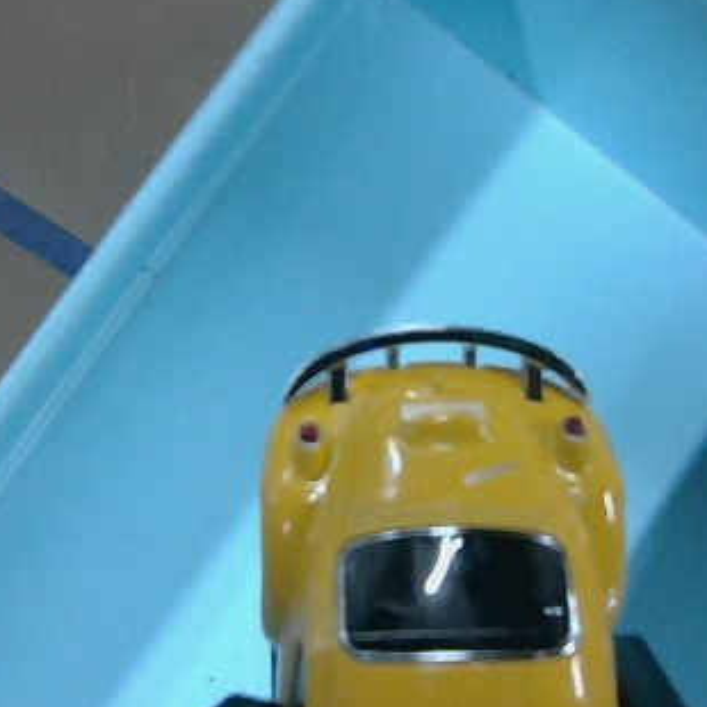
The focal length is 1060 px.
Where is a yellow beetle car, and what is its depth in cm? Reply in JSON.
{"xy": [445, 537], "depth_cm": 12.8}
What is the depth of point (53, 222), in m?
0.28
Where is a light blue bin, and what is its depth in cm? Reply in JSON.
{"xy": [502, 115], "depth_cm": 28.8}
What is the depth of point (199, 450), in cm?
28.3
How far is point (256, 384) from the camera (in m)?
0.28
